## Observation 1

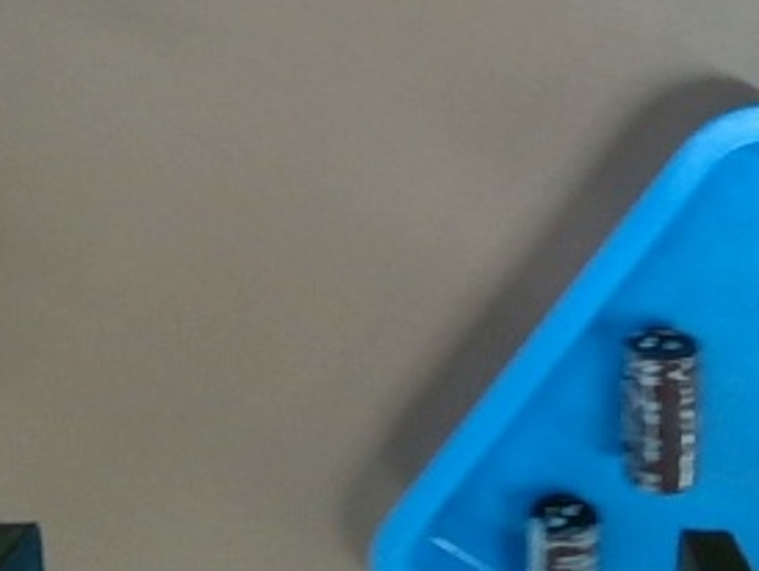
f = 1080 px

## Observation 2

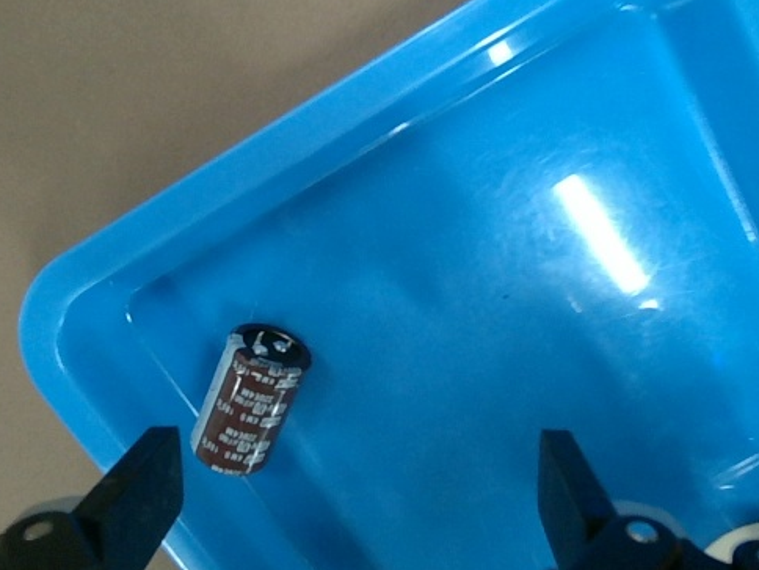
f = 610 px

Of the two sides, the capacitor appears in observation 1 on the right.
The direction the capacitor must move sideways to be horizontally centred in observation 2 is right.
